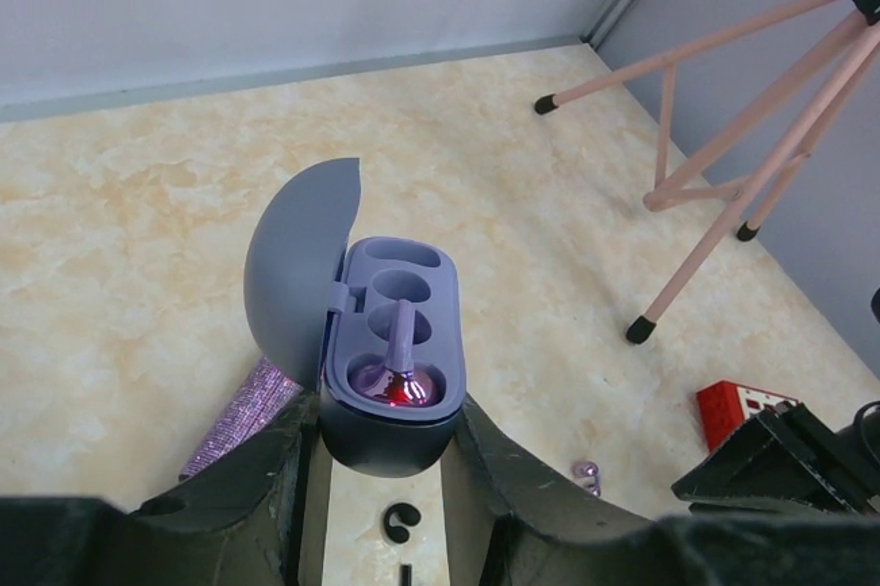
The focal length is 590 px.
1. need width of the lid at column 296, row 250
Use cm.
About 1.8 cm
2. From the image, estimate how long the lid at column 296, row 250 really is. Use cm.
About 4.3 cm
3. The lid at column 296, row 250 and the lilac earbud at column 388, row 381: distance (cm)?
About 3.0 cm
4. the depth at the lid at column 296, row 250 (cm)?
About 11.1 cm
